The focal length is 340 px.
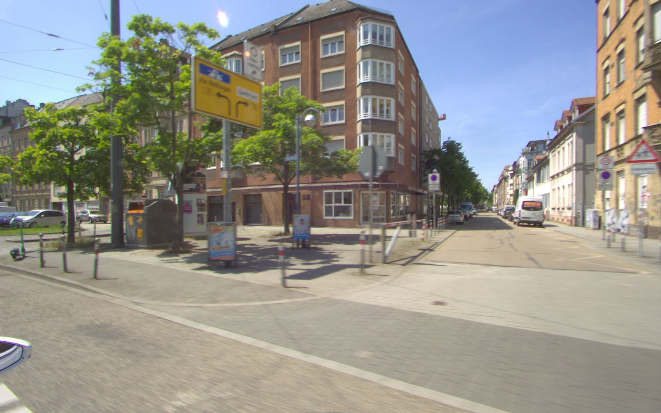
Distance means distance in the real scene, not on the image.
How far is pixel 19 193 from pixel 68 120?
2465 inches

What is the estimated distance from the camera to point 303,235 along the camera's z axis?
12.3 meters

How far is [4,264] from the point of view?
9747 mm

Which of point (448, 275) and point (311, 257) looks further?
point (311, 257)

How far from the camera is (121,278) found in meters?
7.54

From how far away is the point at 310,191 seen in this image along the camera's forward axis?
28427 millimetres

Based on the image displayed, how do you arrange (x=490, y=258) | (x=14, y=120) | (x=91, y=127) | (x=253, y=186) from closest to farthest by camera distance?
1. (x=490, y=258)
2. (x=91, y=127)
3. (x=253, y=186)
4. (x=14, y=120)

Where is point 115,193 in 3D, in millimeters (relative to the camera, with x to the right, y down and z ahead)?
(-8150, -693, 12763)

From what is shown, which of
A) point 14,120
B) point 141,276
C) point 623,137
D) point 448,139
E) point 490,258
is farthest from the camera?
point 14,120

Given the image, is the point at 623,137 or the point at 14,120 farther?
the point at 14,120

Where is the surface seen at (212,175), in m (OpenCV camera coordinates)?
(-11.90, -3.59, 34.07)

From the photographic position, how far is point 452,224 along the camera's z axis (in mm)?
30418

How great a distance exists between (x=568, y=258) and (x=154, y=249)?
44.5 feet

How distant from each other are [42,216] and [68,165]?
65.5ft

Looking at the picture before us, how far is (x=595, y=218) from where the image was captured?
22395 millimetres

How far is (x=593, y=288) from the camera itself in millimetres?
6380

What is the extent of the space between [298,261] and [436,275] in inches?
153

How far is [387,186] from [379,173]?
625 inches

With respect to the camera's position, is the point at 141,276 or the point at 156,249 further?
the point at 156,249

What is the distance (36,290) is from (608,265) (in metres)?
13.3

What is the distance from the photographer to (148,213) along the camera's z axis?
1217 centimetres

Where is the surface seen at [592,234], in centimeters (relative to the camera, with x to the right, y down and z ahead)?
(1561, 122, 2017)

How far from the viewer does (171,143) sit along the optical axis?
10.7 meters
